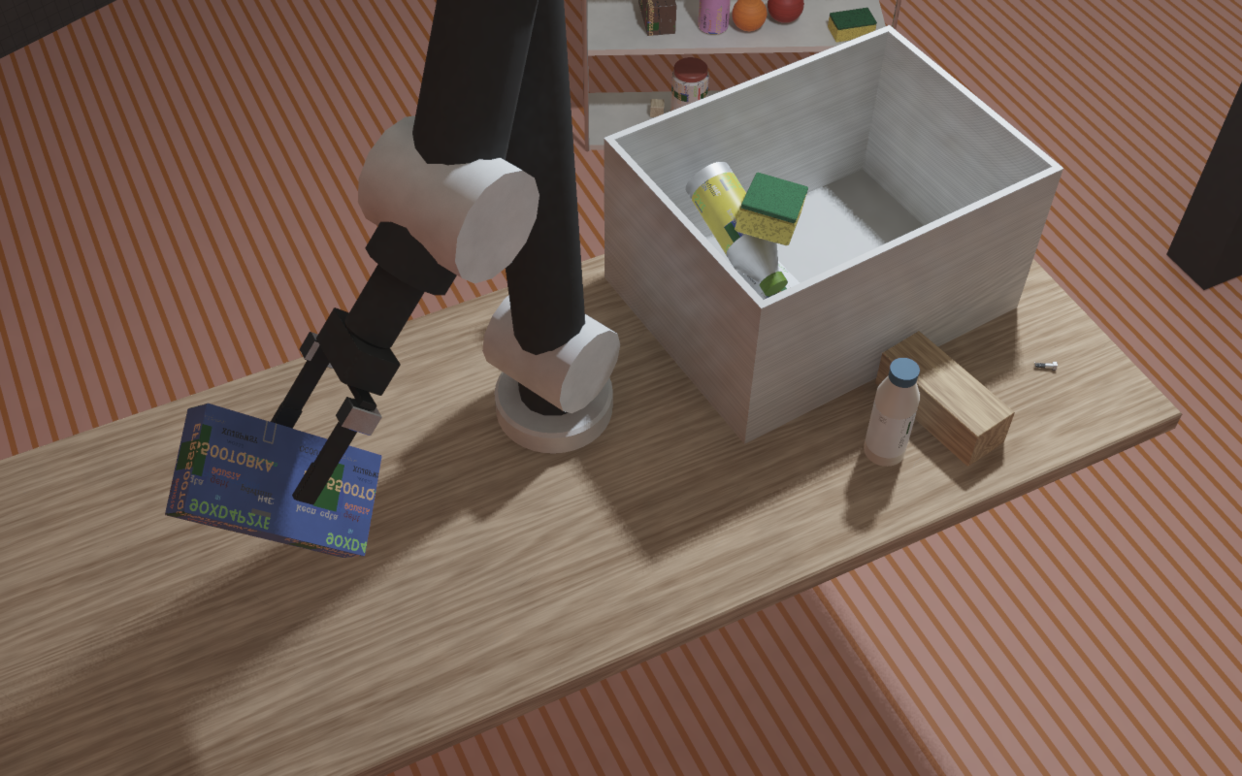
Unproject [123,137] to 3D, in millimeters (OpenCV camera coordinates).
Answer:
(-1143, -577, 3181)

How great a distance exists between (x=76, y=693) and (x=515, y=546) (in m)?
0.448

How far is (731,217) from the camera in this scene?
5.121 ft

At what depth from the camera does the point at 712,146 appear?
1623 mm

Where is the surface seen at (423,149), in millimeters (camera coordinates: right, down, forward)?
(-155, -187, 1088)

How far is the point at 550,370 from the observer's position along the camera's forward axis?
142.6 centimetres

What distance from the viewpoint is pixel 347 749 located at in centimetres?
129.8

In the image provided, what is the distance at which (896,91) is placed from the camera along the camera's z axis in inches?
66.49

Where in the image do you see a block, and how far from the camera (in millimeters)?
[951,401], 1503 millimeters

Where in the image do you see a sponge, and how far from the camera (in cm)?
(771, 209), 149.4 cm

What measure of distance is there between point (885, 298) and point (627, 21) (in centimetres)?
170.9

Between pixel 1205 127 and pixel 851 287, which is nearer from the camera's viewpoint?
pixel 851 287

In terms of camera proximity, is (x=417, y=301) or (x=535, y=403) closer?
(x=417, y=301)

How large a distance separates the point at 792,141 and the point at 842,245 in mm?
145

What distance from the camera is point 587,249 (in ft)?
9.705

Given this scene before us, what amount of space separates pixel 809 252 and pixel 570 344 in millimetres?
432

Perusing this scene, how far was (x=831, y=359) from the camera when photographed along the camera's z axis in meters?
1.508

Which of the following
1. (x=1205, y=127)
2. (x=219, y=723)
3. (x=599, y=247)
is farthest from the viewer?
(x=1205, y=127)

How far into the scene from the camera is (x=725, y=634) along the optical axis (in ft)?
7.759
